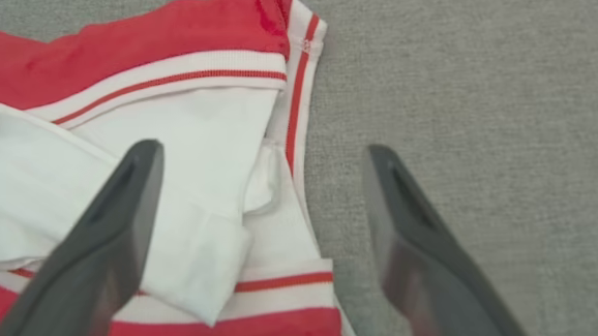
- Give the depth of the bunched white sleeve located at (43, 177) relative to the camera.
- 18.0 centimetres
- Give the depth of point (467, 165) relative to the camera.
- 19.5 centimetres
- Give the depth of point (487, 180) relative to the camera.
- 19.3 centimetres
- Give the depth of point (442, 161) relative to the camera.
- 19.7 centimetres
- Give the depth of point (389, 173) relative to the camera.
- 9.6 centimetres
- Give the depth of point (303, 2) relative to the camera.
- 22.6 centimetres
